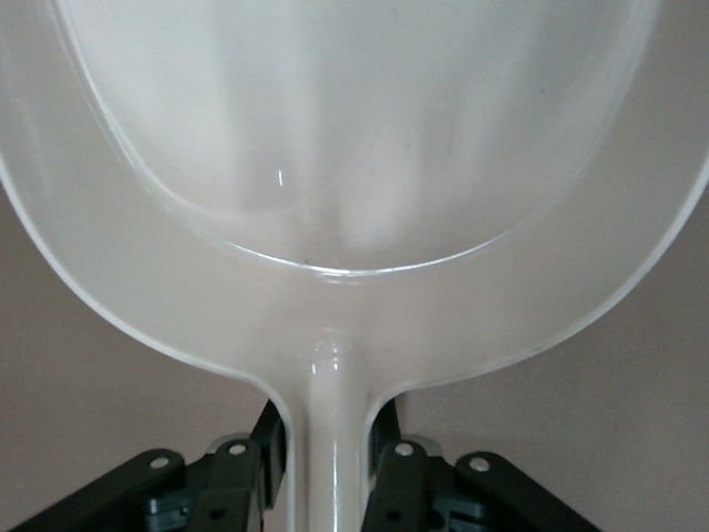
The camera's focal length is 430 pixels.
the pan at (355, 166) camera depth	0.163 m
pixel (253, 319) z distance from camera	0.152 m
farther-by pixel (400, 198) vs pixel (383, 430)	0.034 m
